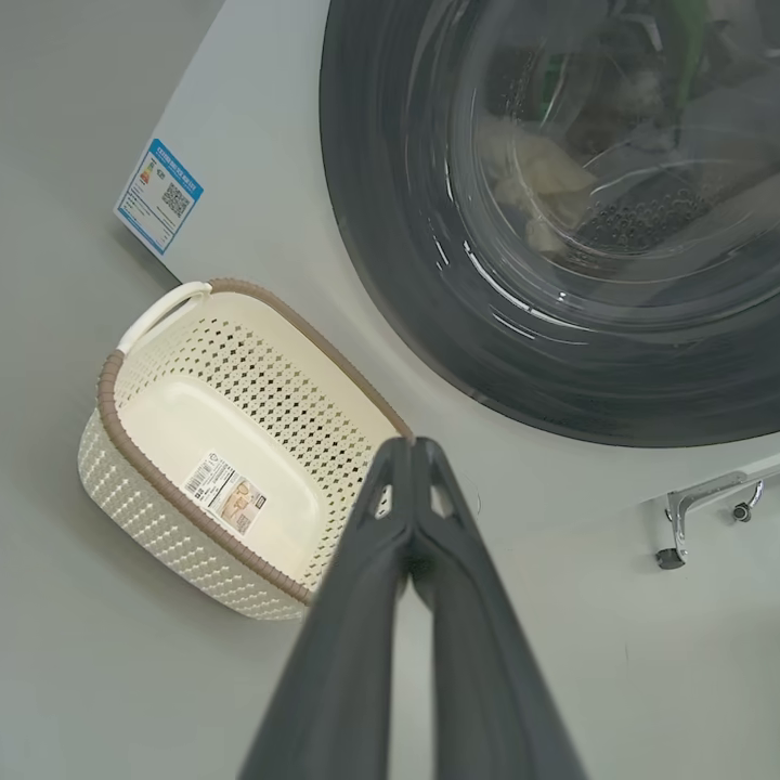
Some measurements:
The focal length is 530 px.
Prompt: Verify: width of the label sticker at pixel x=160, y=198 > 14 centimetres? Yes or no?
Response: no

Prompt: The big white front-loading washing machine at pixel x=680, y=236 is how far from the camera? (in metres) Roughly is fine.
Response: 0.41 metres or so.

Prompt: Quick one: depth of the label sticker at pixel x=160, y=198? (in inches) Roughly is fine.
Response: Somewhere near 21 inches.

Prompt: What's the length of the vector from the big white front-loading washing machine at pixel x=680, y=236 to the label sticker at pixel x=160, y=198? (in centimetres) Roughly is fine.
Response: It comes to 48 centimetres.

